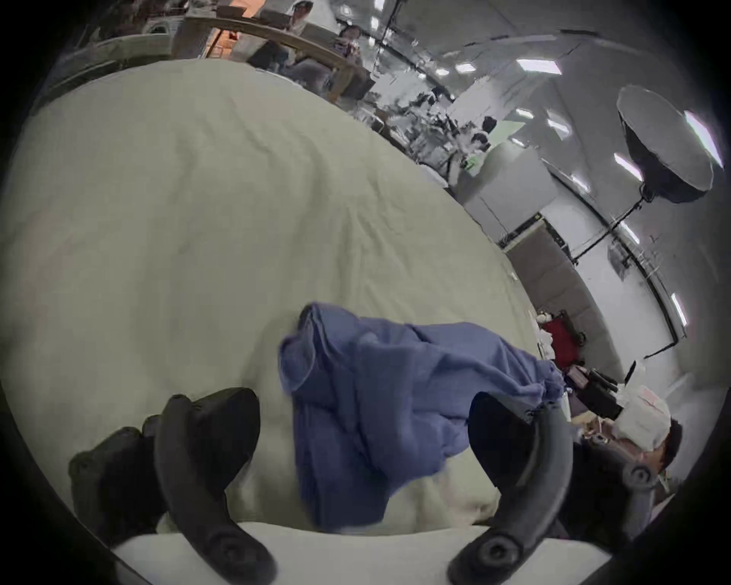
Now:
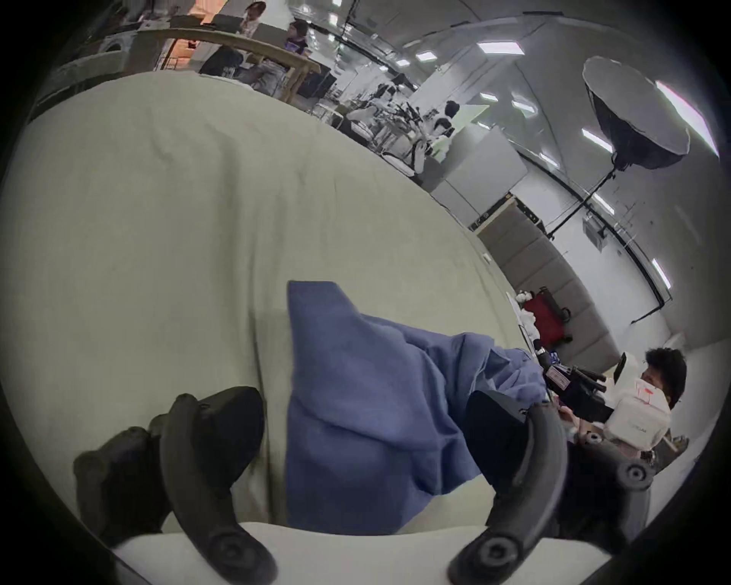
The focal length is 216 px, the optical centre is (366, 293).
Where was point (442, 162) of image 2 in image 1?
[476, 176]
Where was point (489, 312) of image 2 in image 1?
[513, 326]
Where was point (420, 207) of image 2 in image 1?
[459, 222]
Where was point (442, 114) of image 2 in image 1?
[479, 129]
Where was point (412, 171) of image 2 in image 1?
[447, 183]
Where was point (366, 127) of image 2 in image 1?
[403, 133]
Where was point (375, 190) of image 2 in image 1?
[425, 203]
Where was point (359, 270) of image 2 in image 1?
[423, 273]
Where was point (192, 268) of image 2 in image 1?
[309, 251]
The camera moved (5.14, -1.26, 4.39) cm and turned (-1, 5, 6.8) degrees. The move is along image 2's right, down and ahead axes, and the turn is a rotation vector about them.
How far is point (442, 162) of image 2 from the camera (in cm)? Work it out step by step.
Match in image 1: (476, 176)
Lens distortion: too large to triangulate
Estimated depth ≈ 297.1 cm
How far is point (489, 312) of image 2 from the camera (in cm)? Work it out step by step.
Match in image 1: (513, 326)
Lens distortion: too large to triangulate
Estimated depth ≈ 45.9 cm
